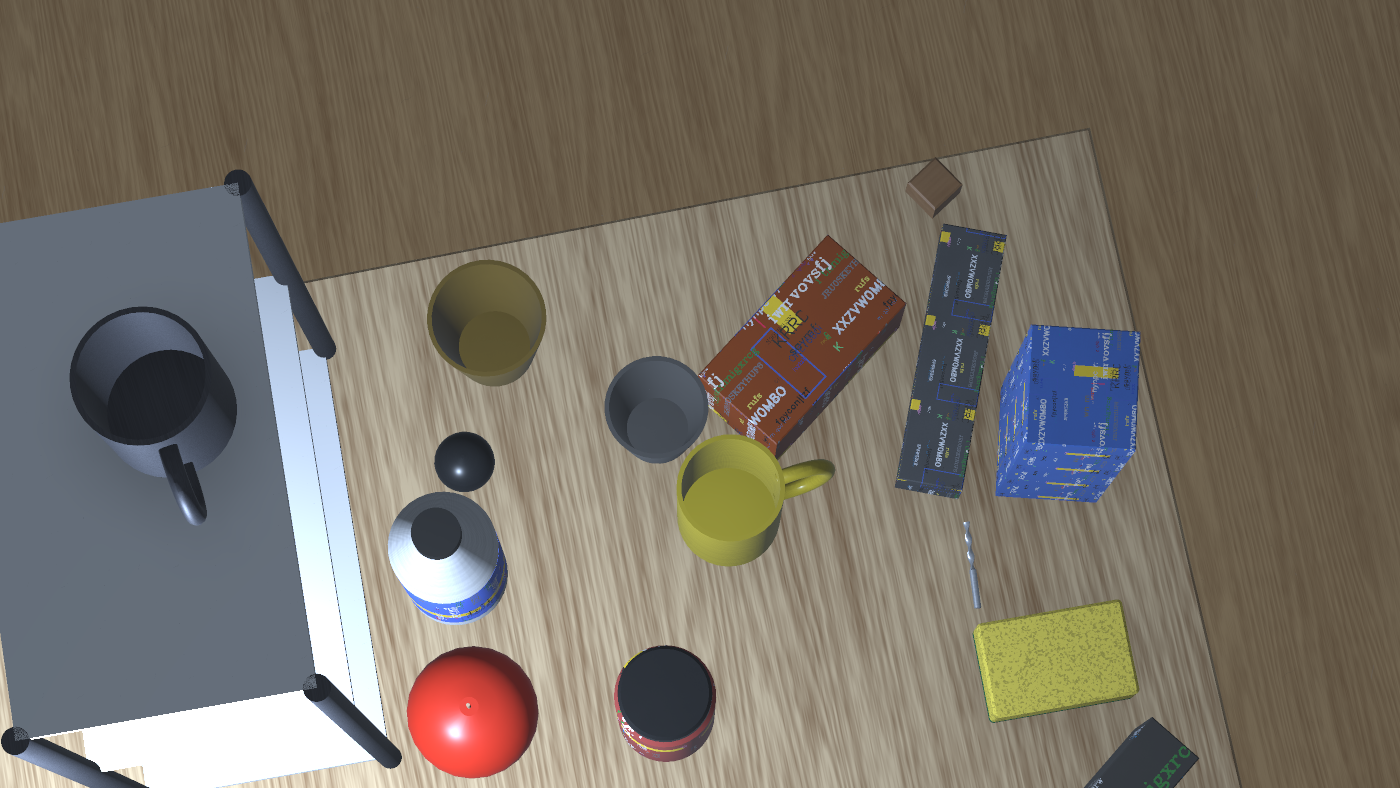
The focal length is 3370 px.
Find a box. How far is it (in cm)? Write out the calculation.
Location: (950, 361)
Edges: (927, 493), (974, 229)
Span in the image = √((974 − 927)² + (493 − 229)²) = 268 px
True span ≈ 17.7 cm
Distance = focal length × true span ÷ span in the image = 3370 × 17.7 ÷ 268 = 222.6 cm
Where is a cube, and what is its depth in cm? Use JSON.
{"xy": [933, 187], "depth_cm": 223.1}
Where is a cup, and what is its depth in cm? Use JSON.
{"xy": [487, 321], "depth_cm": 223.5}
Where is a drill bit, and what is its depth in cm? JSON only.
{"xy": [972, 568], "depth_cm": 220.6}
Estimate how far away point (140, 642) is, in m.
1.754
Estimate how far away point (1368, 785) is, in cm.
290.3
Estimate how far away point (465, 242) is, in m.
2.990
